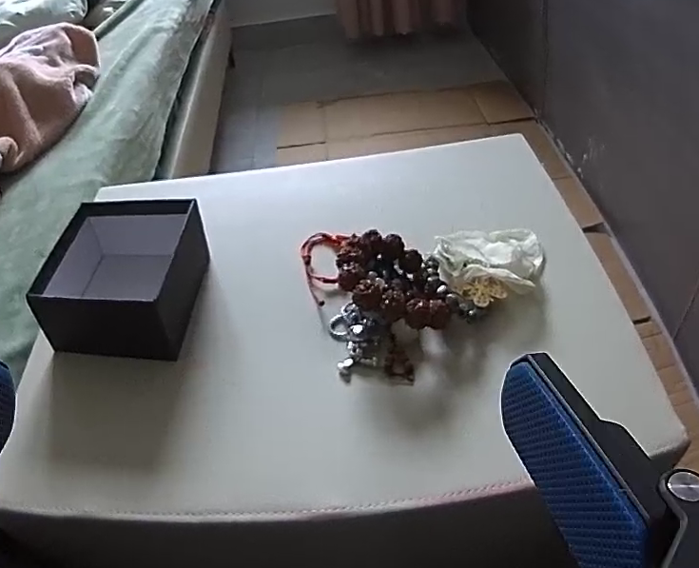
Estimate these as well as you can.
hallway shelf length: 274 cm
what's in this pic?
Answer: An open box and a pile of beaded jewelry sit on a pale padded surface next to a bed, with blue gripper pads at the edges.
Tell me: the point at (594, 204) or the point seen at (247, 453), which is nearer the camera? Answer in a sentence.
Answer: The point seen at (247, 453) is nearer.
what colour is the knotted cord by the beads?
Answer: The knotted cord is red.
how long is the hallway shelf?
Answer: 274 cm
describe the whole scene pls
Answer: A pale, stitched surface holds an open dark box on the left and a heap of bracelets and beads with a crumpled whitish piece of material on the right. A bed with a green cover and a pink cloth is on the left, and flattened cardboard lies on the floor behind and to the right. Blue-padded gripper fingers show at the lower edges.
